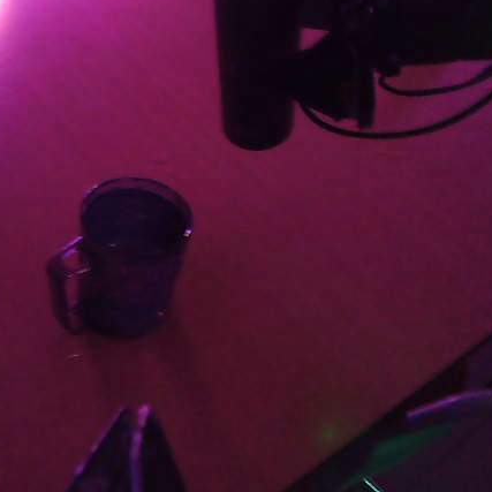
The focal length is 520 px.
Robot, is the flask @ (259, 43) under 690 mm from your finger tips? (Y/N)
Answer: Y.
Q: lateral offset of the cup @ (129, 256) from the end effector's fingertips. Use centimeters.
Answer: Left 2.9 cm.
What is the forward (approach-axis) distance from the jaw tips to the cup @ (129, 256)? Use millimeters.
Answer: 218 mm.
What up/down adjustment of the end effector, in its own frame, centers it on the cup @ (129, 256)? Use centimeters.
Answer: Down 10.7 cm.
